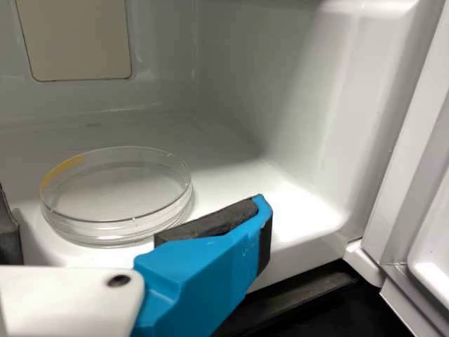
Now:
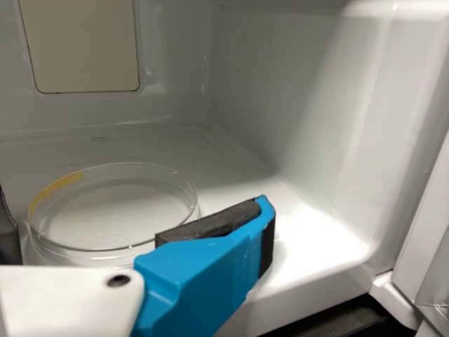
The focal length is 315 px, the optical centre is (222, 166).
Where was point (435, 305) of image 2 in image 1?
[395, 263]
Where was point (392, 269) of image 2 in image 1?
[362, 237]
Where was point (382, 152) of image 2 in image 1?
[352, 133]
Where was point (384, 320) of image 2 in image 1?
[355, 281]
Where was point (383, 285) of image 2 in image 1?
[354, 251]
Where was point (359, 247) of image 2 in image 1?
[333, 217]
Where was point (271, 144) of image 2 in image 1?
[258, 129]
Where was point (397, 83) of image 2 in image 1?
[364, 73]
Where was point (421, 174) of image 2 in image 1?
[385, 152]
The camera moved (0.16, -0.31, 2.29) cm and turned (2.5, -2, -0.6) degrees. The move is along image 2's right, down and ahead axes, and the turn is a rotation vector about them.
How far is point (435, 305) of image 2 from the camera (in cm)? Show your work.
Match in image 1: (395, 263)
Lens distortion: small
Without the rotation = (395, 263) rotated by (-2.5, 2, 0.6) degrees = (411, 282)
Parallax in x = 411 - 435 = -24 px
Pixels from centre = 411 - 222 = 189 px
Depth = (focal length × move right - pixels from centre × move ahead) / parallax = (315 × 0.16 - 189 × 2.29) / (-24) = (50.4 - 432.81) / (-24) = -382.41 / (-24) = 15.9 cm
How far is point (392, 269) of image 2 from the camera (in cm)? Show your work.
Match in image 1: (362, 237)
Lens distortion: small
Without the rotation = (362, 237) rotated by (-2.5, 2, 0.6) degrees = (376, 254)
Parallax in x = 376 - 392 = -16 px
Pixels from centre = 376 - 222 = 154 px
Depth = (focal length × move right - pixels from centre × move ahead) / parallax = (315 × 0.16 - 154 × 2.29) / (-16) = (50.4 - 352.66) / (-16) = -302.26 / (-16) = 18.9 cm
